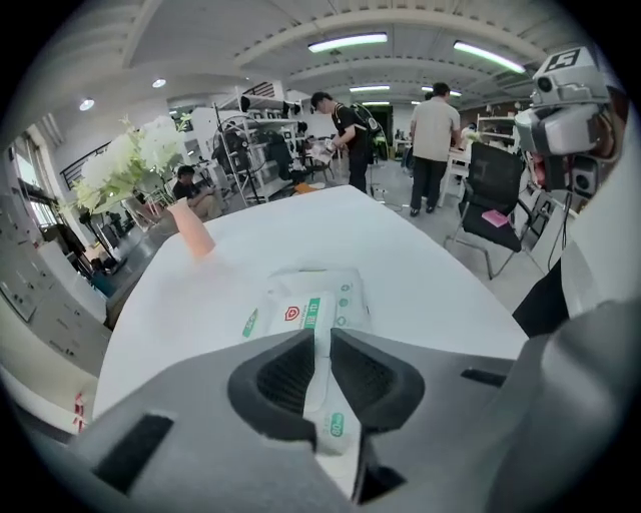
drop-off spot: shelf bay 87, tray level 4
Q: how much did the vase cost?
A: can't tell from the photo
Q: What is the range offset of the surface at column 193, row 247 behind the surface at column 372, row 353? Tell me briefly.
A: Roughly 8.6 inches farther from the camera.
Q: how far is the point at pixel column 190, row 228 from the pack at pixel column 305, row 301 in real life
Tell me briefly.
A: 12.1 inches or so.
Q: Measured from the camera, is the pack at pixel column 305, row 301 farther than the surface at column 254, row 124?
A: no
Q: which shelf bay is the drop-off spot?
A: the drop-off spot is shelf bay 87.
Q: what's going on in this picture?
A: a gripper is holding part of a white and green packet over a white table, with a vase of flowers on it and a few people in a busy workshop behind.
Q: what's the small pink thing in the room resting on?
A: the seat of a black chair
